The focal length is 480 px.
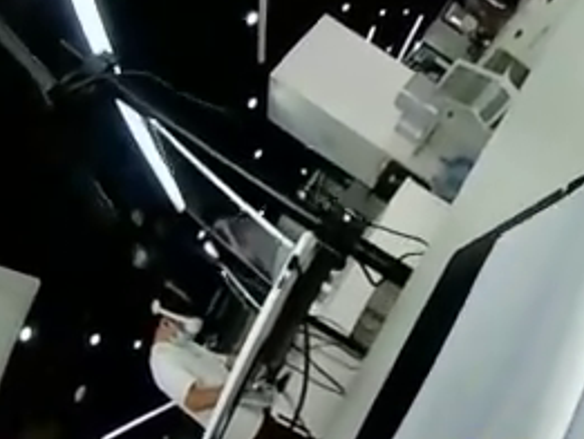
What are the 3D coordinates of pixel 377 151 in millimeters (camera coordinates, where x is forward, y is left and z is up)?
(4246, -761, 622)

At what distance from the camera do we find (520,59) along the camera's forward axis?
2546mm

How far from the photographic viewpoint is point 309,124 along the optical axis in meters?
4.686

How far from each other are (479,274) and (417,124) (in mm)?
3790

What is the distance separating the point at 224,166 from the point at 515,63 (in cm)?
281.9

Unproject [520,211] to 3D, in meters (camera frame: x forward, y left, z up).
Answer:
(0.295, -0.154, 0.006)

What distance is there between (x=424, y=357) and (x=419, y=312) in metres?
0.100

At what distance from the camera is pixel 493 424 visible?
14.9 centimetres

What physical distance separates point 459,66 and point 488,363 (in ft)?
10.225

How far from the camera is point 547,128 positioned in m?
0.360

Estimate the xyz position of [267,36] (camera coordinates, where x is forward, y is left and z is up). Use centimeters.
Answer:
(446.4, 35.0, 175.9)

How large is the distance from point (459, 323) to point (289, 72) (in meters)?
4.602

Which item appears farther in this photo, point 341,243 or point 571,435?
point 341,243

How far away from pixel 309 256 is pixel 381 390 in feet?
0.688

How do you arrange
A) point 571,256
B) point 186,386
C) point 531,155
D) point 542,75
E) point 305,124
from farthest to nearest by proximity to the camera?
point 305,124 > point 186,386 > point 542,75 > point 531,155 > point 571,256

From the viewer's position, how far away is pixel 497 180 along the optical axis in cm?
42.2

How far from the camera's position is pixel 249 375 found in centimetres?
49.7

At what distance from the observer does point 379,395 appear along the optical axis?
36.8 centimetres

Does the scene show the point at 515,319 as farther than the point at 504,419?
Yes

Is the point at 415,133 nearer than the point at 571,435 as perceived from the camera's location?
No

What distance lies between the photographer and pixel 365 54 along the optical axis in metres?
4.632

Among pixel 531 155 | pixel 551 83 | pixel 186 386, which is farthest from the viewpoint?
pixel 186 386

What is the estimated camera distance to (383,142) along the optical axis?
4.209 meters
